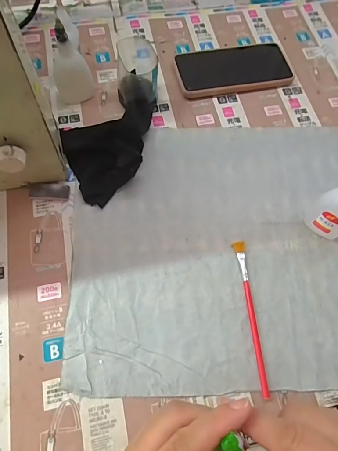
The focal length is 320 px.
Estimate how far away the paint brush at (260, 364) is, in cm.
32.2
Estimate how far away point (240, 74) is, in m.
0.455
